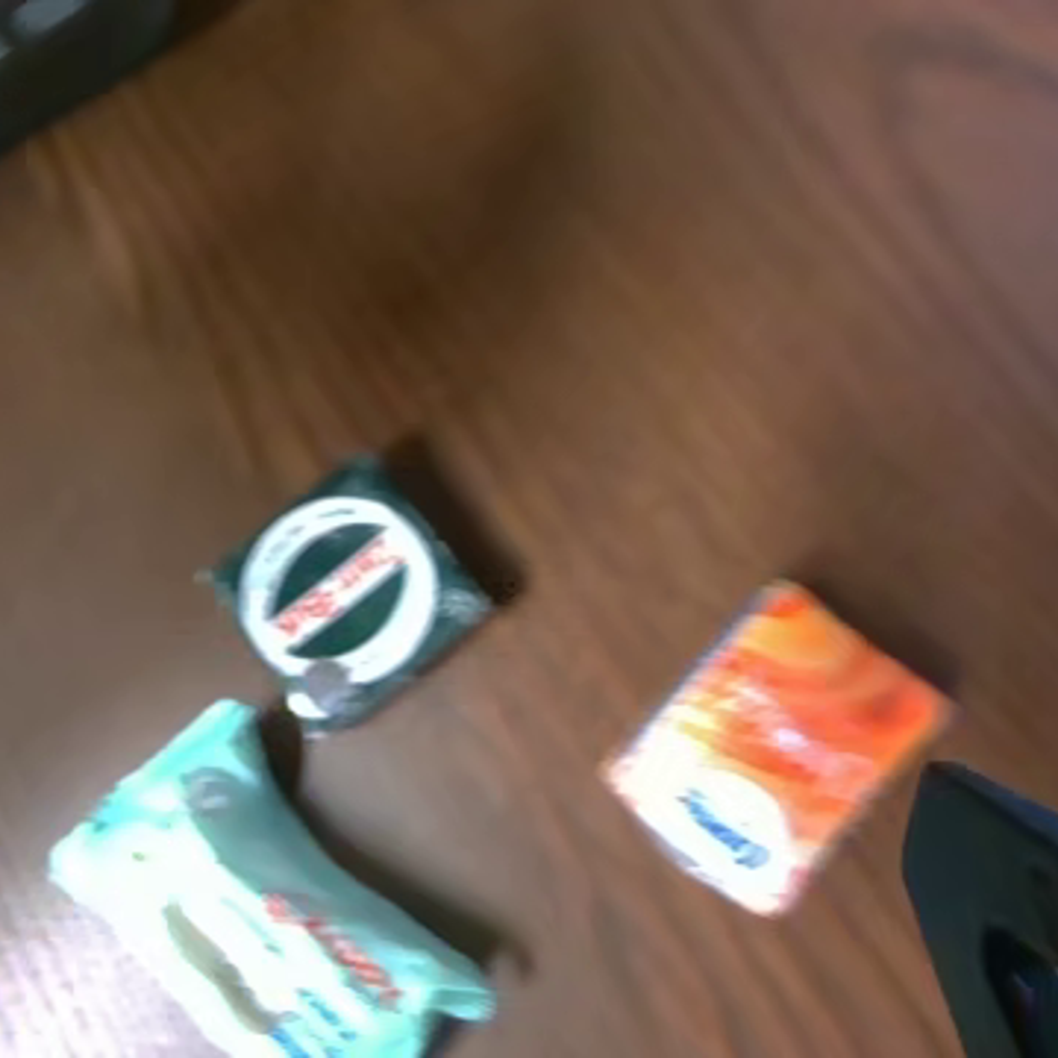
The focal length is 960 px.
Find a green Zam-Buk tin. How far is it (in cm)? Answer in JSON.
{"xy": [348, 589], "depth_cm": 28.0}
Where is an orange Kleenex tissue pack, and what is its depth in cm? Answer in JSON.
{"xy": [797, 718], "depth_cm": 24.5}
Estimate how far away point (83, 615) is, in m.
0.320
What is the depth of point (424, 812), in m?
0.287
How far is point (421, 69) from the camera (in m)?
0.337
